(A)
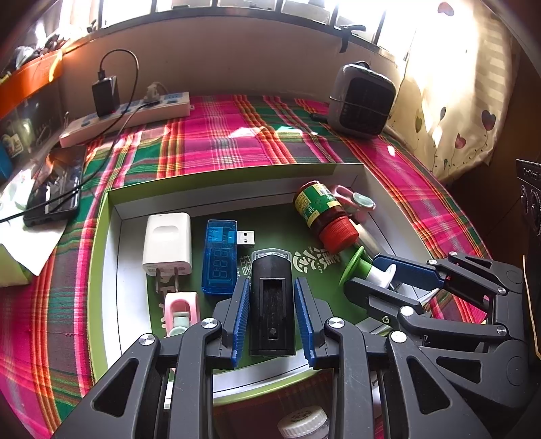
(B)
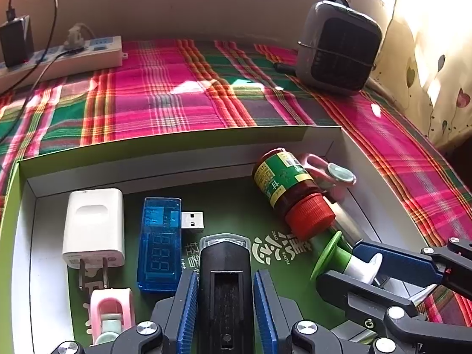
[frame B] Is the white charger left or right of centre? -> left
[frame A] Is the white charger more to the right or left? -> left
